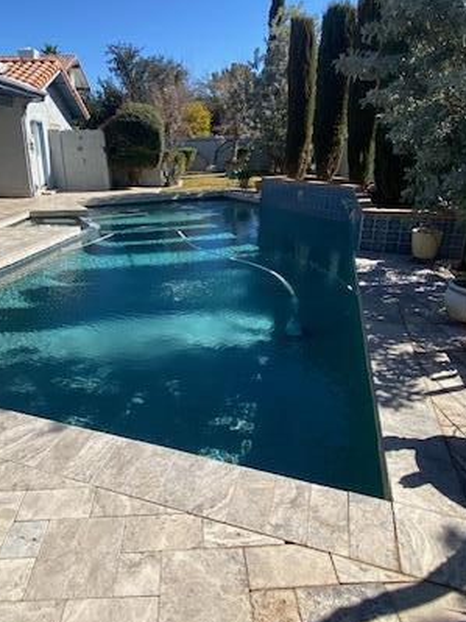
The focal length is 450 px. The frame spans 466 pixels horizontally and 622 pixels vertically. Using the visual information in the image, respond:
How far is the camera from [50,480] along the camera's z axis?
2.98 meters

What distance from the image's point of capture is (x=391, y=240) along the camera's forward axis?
8.97m

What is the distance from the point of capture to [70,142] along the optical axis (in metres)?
17.5

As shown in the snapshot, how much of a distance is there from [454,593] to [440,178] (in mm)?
6087

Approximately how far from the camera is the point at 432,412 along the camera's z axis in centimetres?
378

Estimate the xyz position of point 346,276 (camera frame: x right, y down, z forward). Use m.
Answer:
(2.16, -0.70, 8.75)

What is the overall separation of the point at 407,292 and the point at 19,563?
5782 millimetres

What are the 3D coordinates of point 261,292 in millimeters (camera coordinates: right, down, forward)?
(488, -375, 8204)

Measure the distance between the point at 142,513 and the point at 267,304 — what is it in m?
5.22

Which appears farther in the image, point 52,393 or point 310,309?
point 310,309

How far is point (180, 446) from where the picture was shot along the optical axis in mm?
4191

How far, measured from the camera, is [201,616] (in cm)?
218

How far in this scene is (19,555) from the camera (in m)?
2.45

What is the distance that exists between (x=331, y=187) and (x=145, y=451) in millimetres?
11819

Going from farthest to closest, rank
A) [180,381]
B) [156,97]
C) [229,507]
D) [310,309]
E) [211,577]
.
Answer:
[156,97]
[310,309]
[180,381]
[229,507]
[211,577]

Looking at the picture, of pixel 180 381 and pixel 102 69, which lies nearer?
pixel 180 381

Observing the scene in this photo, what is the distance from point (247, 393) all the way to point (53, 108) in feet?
58.6

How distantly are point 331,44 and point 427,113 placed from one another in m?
10.5

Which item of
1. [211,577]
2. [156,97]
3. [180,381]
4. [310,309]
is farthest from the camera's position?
[156,97]

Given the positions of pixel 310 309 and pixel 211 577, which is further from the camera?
pixel 310 309

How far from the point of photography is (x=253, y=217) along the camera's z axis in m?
14.6

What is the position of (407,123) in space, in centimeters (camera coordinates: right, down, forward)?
(249, -271, 640)

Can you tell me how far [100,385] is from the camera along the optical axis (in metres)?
5.15
